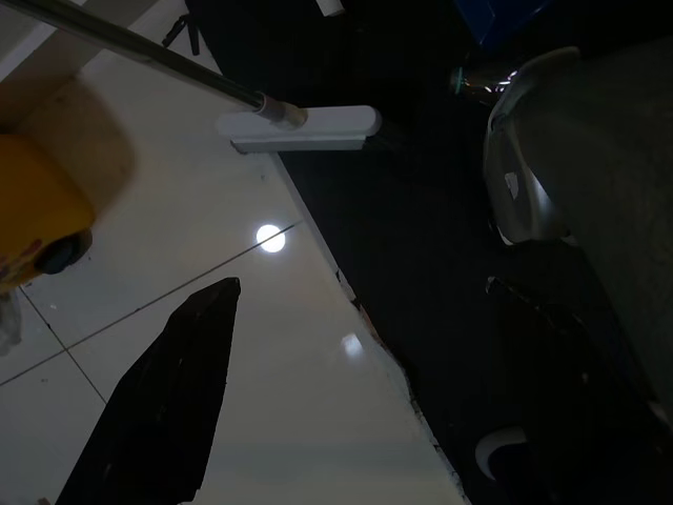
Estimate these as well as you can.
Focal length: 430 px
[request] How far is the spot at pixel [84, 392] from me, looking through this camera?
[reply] about 0.800 meters
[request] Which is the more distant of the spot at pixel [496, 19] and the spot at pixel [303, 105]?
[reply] the spot at pixel [303, 105]
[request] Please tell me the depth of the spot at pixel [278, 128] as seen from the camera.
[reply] about 0.534 meters
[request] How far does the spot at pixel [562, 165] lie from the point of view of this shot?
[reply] about 0.157 meters
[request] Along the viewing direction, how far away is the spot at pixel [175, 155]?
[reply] about 0.663 meters
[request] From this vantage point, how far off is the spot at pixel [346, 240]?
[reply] about 0.642 meters
